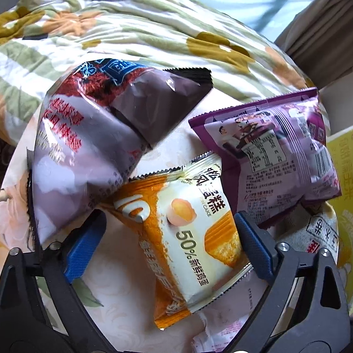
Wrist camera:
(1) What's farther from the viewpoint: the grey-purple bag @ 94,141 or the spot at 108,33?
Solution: The spot at 108,33.
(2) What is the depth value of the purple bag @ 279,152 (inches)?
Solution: 4 inches or so.
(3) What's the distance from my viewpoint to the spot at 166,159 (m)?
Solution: Roughly 0.15 metres from the viewpoint.
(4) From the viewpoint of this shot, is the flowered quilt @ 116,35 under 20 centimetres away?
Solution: no
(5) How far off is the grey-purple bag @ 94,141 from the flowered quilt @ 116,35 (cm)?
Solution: That's roughly 56 centimetres.
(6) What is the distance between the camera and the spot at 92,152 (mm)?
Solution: I'd estimate 71 millimetres.
